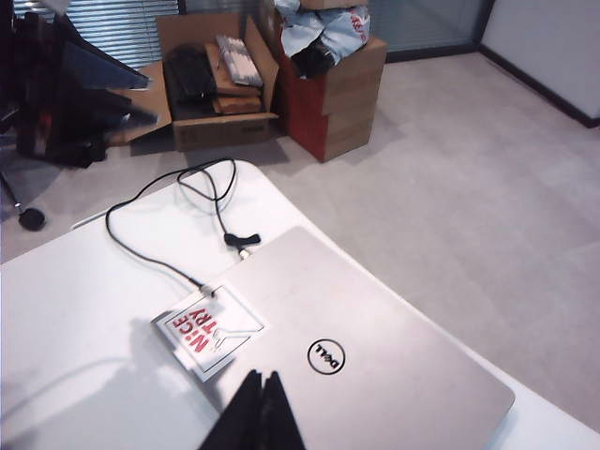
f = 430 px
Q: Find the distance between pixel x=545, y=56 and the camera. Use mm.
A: Approx. 2328 millimeters.
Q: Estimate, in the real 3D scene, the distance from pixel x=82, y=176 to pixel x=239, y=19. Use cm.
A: Approx. 109.6 centimeters.
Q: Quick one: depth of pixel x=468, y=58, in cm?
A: Approx. 268.8 centimeters.
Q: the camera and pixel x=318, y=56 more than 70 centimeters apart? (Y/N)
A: Y.
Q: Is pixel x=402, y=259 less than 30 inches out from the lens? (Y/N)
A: N.
